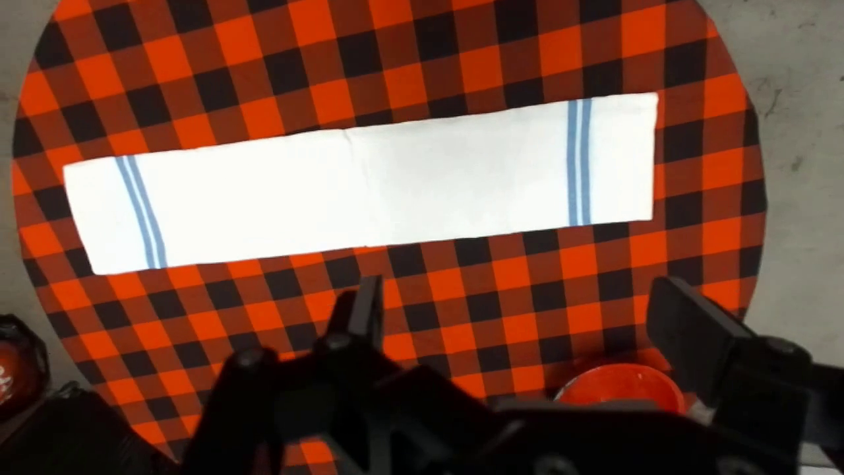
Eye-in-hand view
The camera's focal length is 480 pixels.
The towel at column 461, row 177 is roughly 14 centimeters across.
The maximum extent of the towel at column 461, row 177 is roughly 68 centimeters.
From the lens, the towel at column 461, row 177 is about 54 centimeters away.
